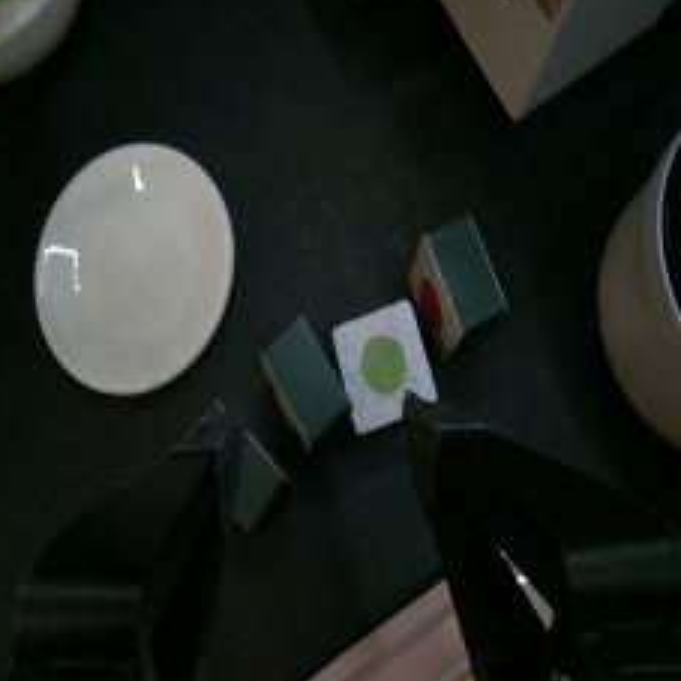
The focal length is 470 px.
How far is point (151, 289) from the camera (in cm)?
22.7
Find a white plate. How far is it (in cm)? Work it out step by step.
Pixel: (136, 265)
Edges: (37, 270), (232, 270)
Size in pixels = 232 - 37 = 195 px
True size ≈ 9.6 cm
Distance from the camera = focal length × true size / size in pixels = 470 × 9.6 / 195 = 23.1 cm
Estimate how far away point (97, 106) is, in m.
0.256
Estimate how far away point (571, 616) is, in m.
0.070
